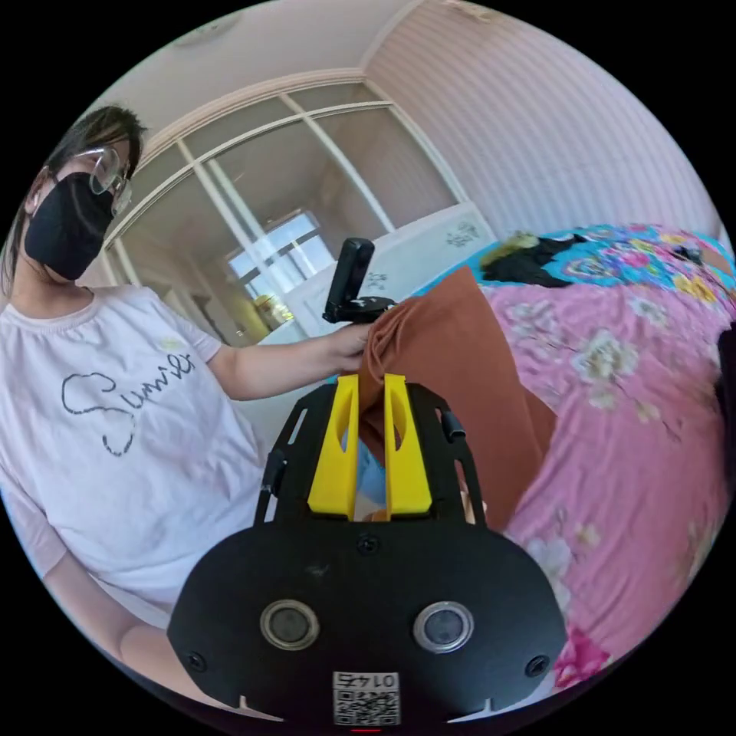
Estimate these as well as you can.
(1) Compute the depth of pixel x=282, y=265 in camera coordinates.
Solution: It's 1235 mm away.
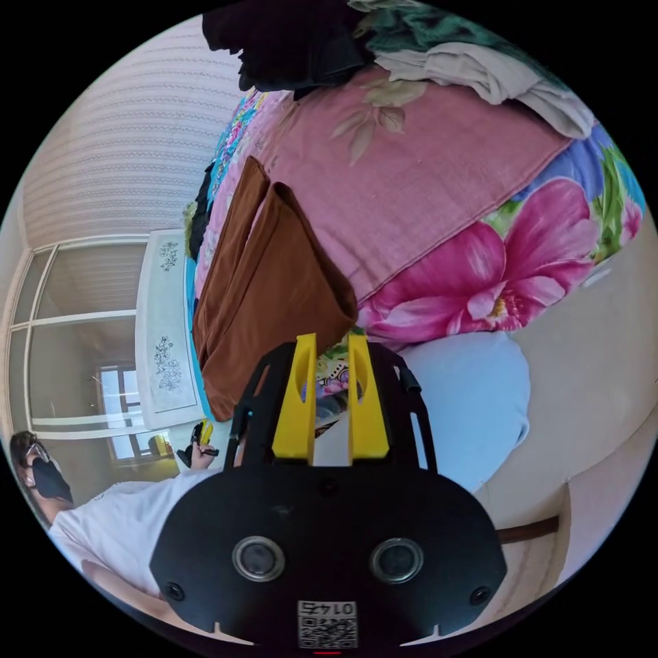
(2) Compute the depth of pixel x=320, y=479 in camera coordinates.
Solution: It's 46 mm away.
